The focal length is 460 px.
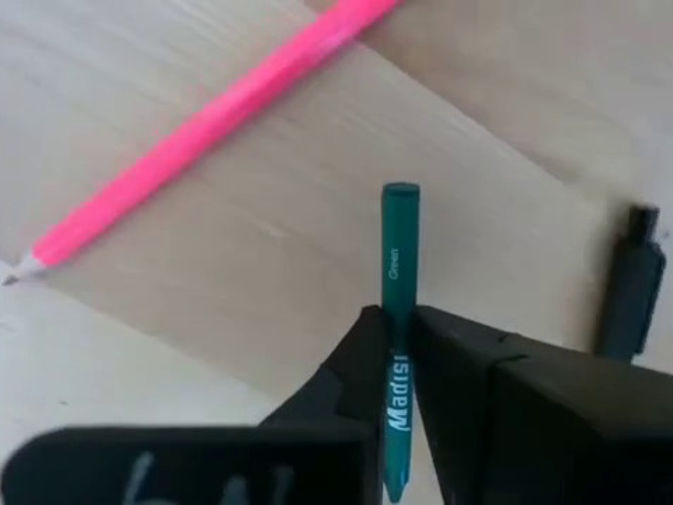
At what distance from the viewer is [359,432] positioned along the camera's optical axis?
0.035m

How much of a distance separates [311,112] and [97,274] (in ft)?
0.235

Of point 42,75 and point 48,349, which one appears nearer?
point 42,75

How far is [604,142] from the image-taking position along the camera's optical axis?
4.29 inches

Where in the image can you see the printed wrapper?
(394, 303)

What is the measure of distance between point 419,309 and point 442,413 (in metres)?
0.027

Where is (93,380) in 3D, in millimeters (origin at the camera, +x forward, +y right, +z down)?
(136, -71, 38)

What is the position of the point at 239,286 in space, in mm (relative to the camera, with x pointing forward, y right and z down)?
(125, -26, 9)

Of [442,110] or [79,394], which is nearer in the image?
[442,110]

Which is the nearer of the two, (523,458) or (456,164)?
(523,458)

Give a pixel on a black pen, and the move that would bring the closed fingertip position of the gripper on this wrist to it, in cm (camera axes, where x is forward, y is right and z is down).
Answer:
[630, 300], offset (1.0, 6.3, -0.6)

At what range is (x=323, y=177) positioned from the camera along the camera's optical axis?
0.114 metres

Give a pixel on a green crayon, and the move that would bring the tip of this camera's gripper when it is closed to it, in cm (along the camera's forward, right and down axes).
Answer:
[400, 240], offset (-0.8, -0.1, -2.1)

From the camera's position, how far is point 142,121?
0.111 metres

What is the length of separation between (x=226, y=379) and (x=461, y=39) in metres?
0.110

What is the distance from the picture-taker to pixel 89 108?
110mm

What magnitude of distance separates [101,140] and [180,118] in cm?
2.0

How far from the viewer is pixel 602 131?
0.355 feet

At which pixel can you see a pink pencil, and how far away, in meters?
(205, 125), 0.109 meters

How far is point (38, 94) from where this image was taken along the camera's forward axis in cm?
11.0

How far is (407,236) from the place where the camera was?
0.330 feet
